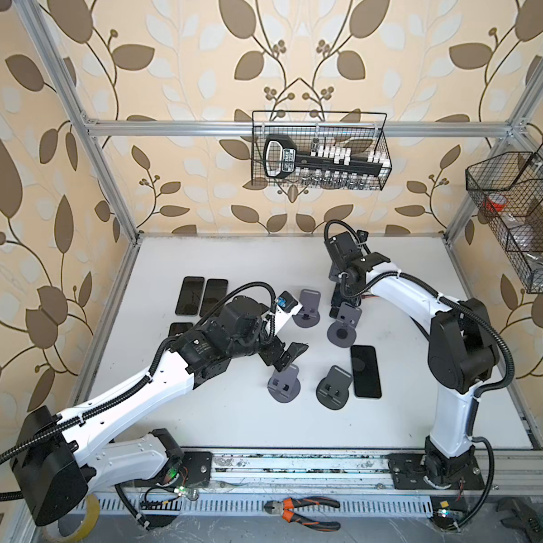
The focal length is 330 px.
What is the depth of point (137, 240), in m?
1.254
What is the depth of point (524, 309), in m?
0.916
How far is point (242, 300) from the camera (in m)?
0.586
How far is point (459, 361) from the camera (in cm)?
51.4
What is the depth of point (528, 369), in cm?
89.2
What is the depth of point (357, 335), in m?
0.977
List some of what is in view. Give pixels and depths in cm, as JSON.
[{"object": "black socket tool set", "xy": [282, 159], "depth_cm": 86.2}]
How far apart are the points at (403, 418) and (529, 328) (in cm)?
41.9
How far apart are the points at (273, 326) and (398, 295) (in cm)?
24.0
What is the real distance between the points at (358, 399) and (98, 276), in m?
0.837
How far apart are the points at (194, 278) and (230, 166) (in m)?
0.376
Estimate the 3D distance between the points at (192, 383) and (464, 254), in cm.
109.5
